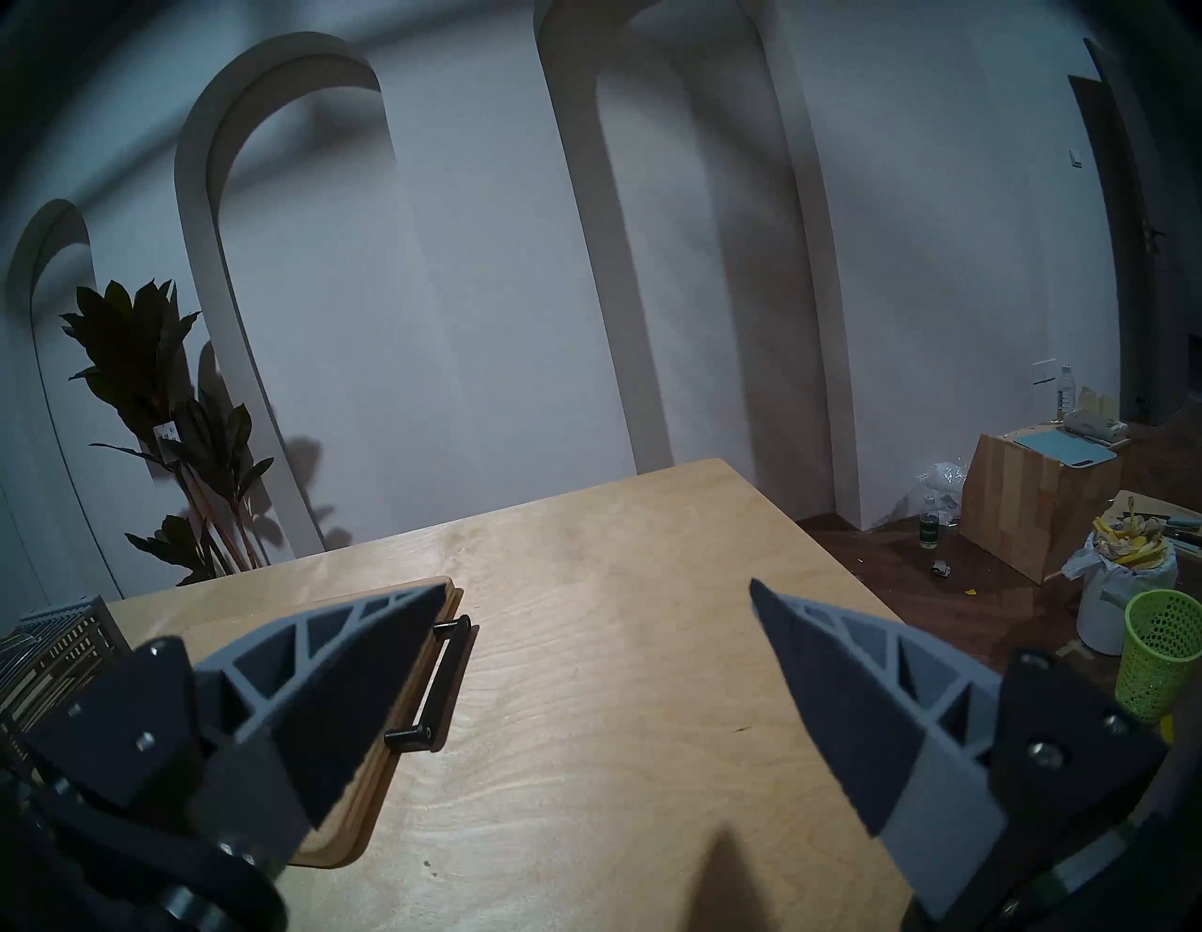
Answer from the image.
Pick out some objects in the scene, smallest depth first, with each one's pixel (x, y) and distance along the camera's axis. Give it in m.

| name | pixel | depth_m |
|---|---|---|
| wooden tray | [345, 832] | 0.188 |
| green potted plant | [145, 389] | 1.214 |
| clear plastic bottle | [929, 524] | 1.462 |
| clear plastic bag | [946, 480] | 1.482 |

